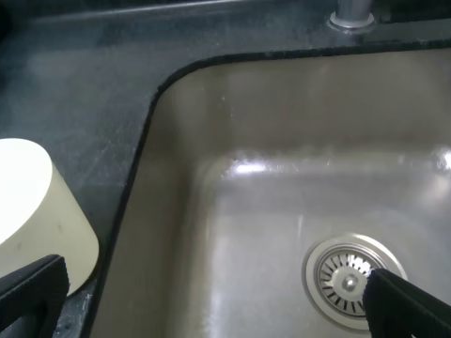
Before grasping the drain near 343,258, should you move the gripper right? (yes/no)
yes

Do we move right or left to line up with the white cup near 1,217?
left

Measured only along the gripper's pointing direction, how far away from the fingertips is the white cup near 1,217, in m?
0.038 m

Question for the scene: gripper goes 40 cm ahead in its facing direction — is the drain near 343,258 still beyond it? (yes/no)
no

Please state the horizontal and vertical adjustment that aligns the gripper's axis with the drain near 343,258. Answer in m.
right by 0.156 m, down by 0.206 m

